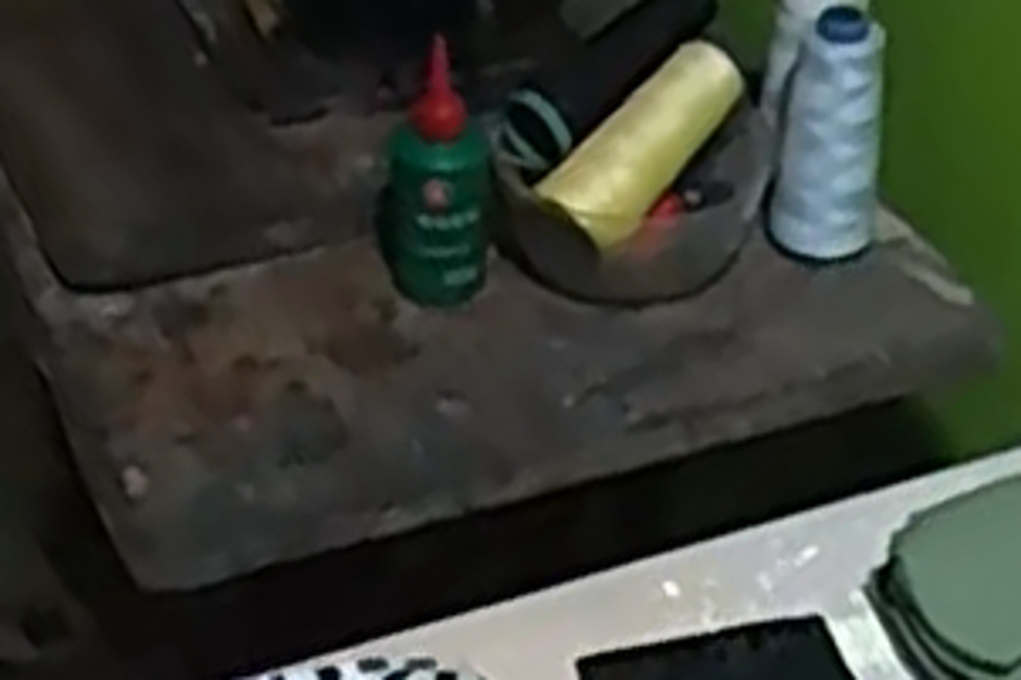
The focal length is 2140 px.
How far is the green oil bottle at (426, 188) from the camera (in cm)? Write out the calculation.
Edges: (440, 35), (431, 307)
Physical size ≈ 11.8 cm
Size in pixels = sqrt((440 - 431)^2 + (307 - 35)^2) = 272 px
Distance = focal length * physical size / size in pixels = 2140 * 11.8 / 272 = 92.8 cm
